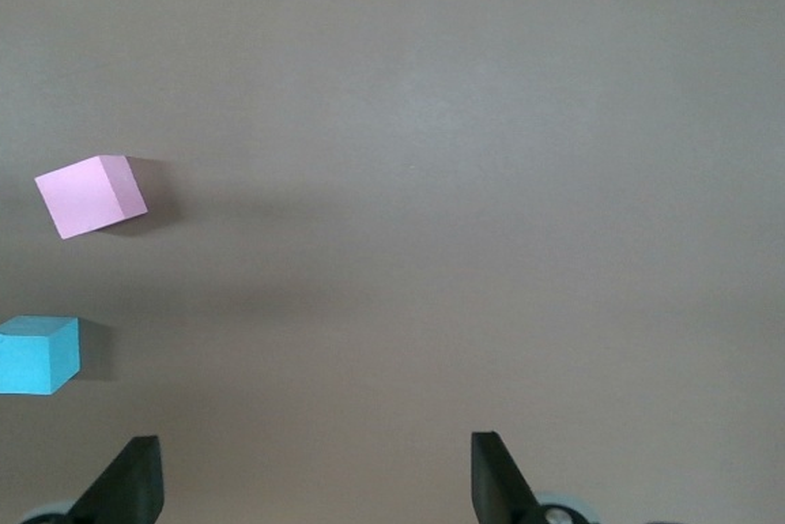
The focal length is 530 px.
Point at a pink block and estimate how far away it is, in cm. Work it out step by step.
Pixel: (93, 196)
Opposite edges: (48, 210), (135, 179)
Size in the image = √((135 − 48)² + (210 − 179)²) = 92 px
Physical size ≈ 8.0 cm
Distance from the camera = focal length × physical size / size in the image = 530 × 8.0 / 92 = 46.1 cm
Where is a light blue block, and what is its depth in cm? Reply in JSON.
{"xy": [31, 355], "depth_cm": 48.8}
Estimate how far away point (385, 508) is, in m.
0.58
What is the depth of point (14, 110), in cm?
50.7
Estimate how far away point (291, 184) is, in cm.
52.2
